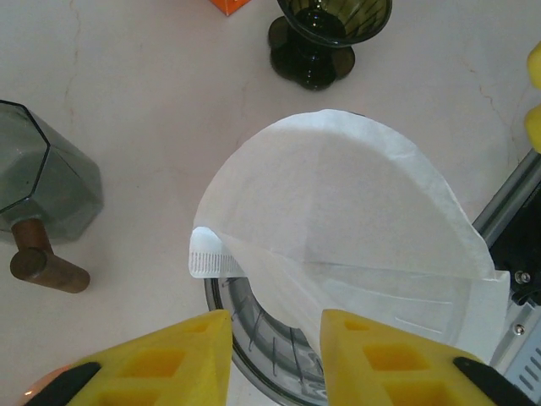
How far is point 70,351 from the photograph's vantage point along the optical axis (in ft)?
0.860

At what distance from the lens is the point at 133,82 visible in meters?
0.323

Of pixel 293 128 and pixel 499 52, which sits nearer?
pixel 293 128

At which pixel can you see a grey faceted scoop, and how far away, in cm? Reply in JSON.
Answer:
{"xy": [41, 182], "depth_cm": 20.2}

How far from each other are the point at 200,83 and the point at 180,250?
16.8 centimetres

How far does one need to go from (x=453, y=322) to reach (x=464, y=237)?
35mm

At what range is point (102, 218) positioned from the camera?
0.948ft

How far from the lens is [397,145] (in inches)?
4.72

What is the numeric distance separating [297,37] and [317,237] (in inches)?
9.93

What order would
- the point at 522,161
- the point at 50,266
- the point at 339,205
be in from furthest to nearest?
the point at 522,161, the point at 50,266, the point at 339,205

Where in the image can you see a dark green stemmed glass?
(326,35)

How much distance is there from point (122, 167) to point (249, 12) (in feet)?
0.715

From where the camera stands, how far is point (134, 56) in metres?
0.330

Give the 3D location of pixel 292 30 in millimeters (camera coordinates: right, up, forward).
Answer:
(22, 172, 331)

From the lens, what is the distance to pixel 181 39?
1.123 ft

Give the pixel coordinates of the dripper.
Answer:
(263, 330)

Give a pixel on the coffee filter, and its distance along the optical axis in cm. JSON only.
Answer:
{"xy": [338, 220], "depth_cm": 14.7}

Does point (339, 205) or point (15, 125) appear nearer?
point (339, 205)

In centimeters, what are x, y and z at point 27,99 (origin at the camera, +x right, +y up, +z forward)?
(-22.4, 9.5, 30.3)

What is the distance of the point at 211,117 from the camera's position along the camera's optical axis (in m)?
0.327

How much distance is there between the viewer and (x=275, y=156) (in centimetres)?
12.2
